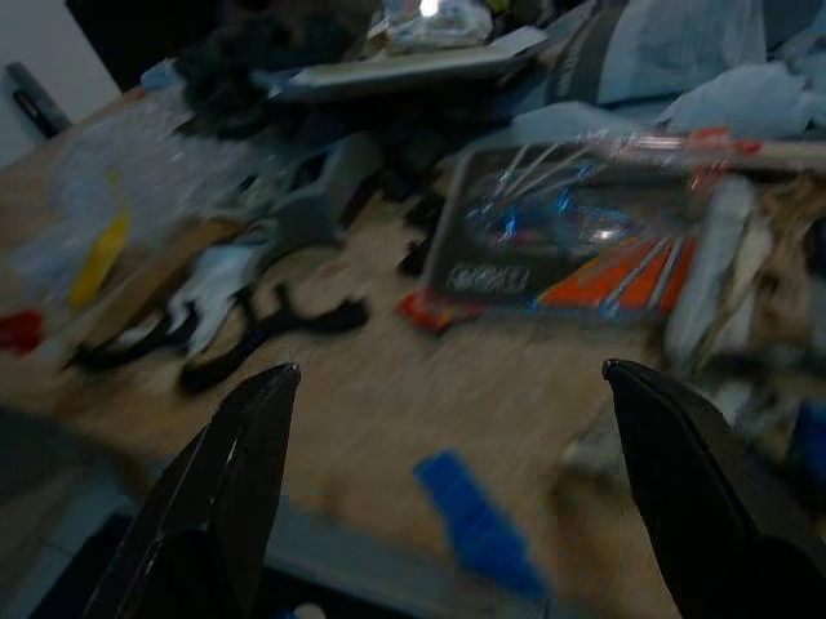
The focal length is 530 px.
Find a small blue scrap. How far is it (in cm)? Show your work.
Position in the image: (470, 517)
Edges: (441, 453), (511, 590)
Size in the image = sqrt((511 - 441)**2 + (590 - 453)**2) = 154 px
Real size ~ 4.8 cm
Distance = focal length * real size / size in the image = 530 * 4.8 / 154 = 16.5 cm
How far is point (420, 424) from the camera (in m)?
0.193
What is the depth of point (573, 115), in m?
0.281
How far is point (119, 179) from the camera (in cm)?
35.1
